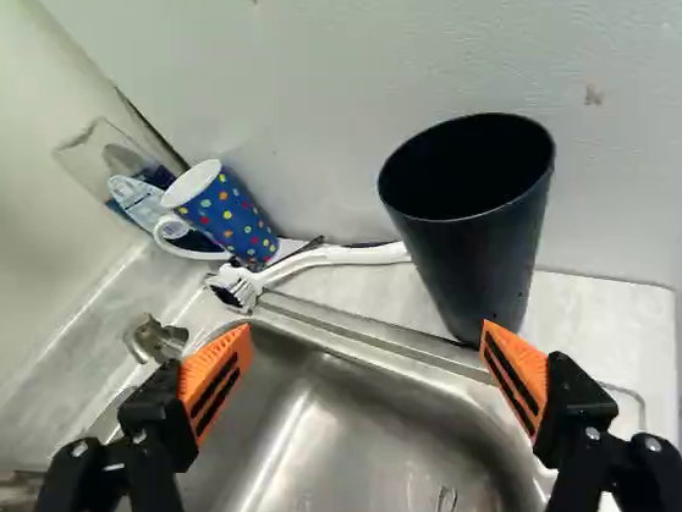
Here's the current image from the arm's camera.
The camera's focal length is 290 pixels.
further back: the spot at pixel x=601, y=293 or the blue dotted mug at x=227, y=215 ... The blue dotted mug at x=227, y=215.
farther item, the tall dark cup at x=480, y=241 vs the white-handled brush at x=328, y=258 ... The white-handled brush.
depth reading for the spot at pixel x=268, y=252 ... 0.45 m.
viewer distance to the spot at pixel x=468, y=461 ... 0.24 m.
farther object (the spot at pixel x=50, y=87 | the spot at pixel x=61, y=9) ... The spot at pixel x=50, y=87.
